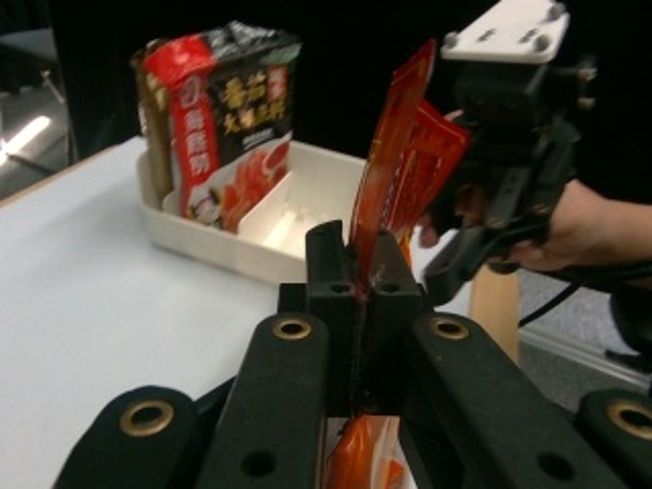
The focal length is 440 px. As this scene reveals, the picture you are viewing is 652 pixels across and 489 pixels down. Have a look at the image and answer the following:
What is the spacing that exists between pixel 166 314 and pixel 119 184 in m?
0.235

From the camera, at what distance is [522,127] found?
249 mm

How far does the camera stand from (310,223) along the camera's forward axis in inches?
20.15

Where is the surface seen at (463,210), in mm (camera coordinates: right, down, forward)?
(85, -21, 280)

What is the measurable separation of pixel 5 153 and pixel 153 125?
1.695 metres

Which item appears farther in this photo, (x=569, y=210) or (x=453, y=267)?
(x=569, y=210)

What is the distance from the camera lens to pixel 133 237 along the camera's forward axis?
457 millimetres

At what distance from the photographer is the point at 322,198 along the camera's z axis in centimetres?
49.9

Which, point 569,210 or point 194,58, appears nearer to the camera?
point 569,210

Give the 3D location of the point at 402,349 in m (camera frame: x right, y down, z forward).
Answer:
(0.014, 0.019, 0.081)

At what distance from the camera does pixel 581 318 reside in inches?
56.57

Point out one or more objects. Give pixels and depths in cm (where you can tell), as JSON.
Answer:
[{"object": "packet", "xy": [402, 133]}, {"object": "tray", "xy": [208, 239], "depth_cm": 41.2}]

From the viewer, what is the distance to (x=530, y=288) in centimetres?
149.8

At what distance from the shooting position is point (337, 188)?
0.488 m

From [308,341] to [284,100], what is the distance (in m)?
0.406

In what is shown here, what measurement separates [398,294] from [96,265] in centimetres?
40.9

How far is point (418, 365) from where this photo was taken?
2.81 inches

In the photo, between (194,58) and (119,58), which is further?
(119,58)
